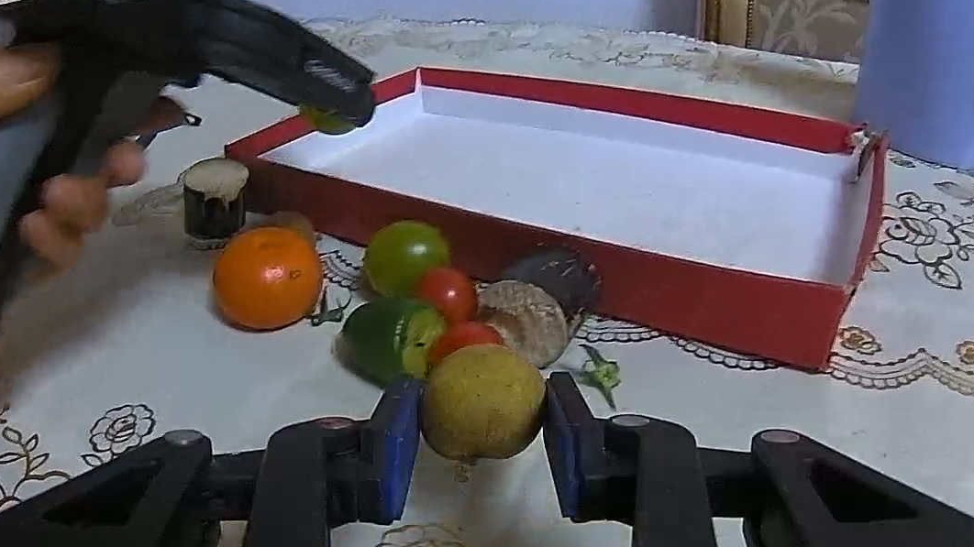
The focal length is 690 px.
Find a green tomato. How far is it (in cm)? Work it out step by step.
Pixel: (408, 256)
Opposite edges: (368, 285), (436, 228)
Apparent span = √((436 - 368)² + (285 - 228)²) = 89 px
Real span ≈ 3.6 cm
Distance from the camera = focal length · real span / apparent span = 690 · 3.6 / 89 = 27.9 cm
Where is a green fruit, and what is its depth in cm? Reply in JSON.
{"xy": [388, 336], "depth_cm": 22.3}
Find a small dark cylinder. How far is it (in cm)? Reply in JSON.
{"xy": [215, 203], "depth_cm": 32.7}
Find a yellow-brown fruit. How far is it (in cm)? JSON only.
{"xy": [484, 400], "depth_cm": 12.8}
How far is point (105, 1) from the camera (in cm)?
15.2
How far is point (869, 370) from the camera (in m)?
0.22
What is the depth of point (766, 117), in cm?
37.7
